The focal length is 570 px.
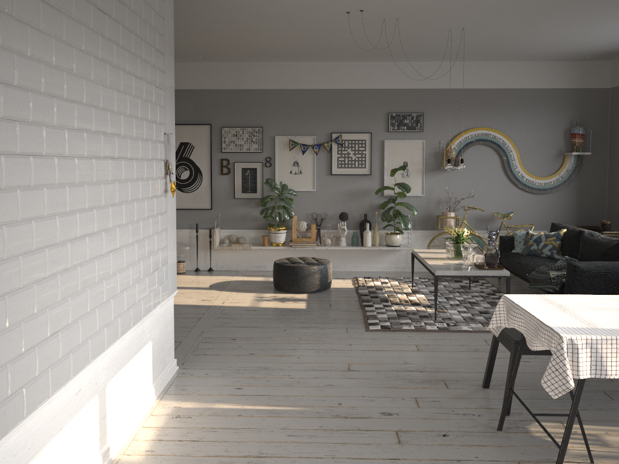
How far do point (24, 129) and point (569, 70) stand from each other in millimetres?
7725

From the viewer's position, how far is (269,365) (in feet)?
14.4

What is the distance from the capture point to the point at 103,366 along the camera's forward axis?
2.89m

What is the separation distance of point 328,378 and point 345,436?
86 cm

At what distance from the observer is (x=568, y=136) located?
26.1 feet

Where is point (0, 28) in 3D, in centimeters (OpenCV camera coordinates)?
(-103, -68, 185)

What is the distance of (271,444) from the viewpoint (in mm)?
3155

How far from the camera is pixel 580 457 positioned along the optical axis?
9.93 ft

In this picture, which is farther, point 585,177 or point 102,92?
point 585,177

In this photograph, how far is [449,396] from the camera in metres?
3.80

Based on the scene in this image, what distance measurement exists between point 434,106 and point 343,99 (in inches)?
50.9

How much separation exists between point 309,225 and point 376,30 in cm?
310

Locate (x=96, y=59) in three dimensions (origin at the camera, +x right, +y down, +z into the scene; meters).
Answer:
(-1.02, -0.82, 2.65)

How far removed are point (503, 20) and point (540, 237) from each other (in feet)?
9.06

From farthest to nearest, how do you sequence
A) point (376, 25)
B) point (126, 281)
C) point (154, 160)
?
point (376, 25), point (154, 160), point (126, 281)

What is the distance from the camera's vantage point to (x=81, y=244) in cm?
253

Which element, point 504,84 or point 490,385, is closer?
point 490,385

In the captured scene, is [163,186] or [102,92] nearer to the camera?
[102,92]

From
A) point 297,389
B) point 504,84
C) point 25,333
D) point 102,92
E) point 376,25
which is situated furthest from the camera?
point 504,84

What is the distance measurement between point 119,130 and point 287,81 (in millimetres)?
5304

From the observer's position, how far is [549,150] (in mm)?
7995

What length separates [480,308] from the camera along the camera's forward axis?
605 centimetres

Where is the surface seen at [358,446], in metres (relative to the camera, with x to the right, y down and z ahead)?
(0.26, 1.16, 3.14)
